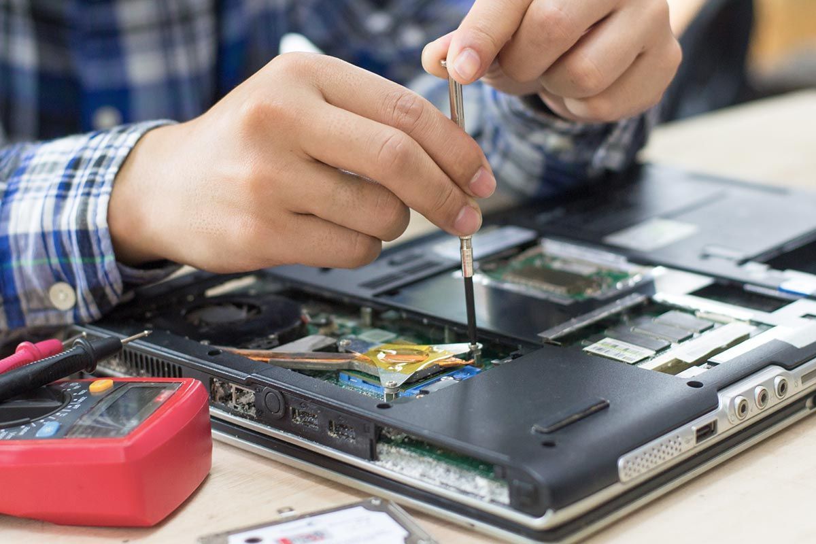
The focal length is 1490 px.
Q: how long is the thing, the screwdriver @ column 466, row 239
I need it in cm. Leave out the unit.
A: 12.5
